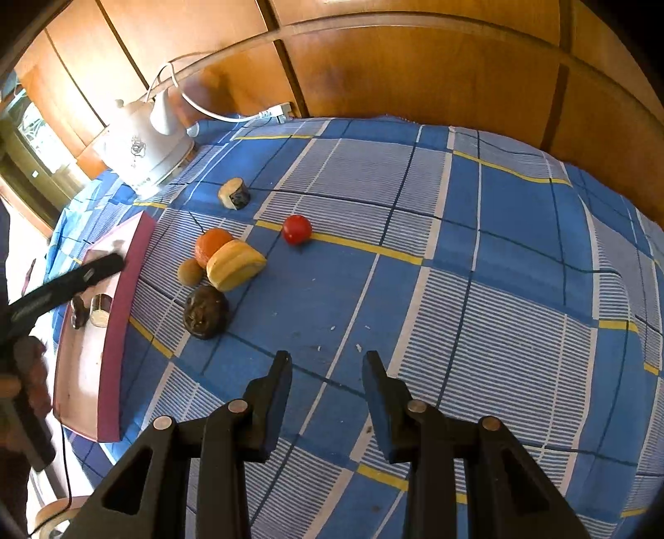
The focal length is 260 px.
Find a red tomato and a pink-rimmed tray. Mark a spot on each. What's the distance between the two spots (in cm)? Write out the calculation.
Red tomato: pixel (297, 229), depth ≈ 20.9 cm
Pink-rimmed tray: pixel (125, 315), depth ≈ 22.3 cm
Offset in the image plane ≈ 22.0 cm
Depth offset = 22.3 - 20.9 = 1.4 cm
Straight-line distance = sqrt(offset in the image plane^2 + depth offset^2) = sqrt(22.0^2 + 1.4^2) = 22.0 cm
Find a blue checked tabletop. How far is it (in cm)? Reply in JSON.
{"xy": [498, 290], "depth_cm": 16.3}
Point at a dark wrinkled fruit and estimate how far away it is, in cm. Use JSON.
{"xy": [206, 312], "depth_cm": 18.7}
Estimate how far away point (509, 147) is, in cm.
22.2
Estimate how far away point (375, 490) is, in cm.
12.3
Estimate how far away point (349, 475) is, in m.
0.132
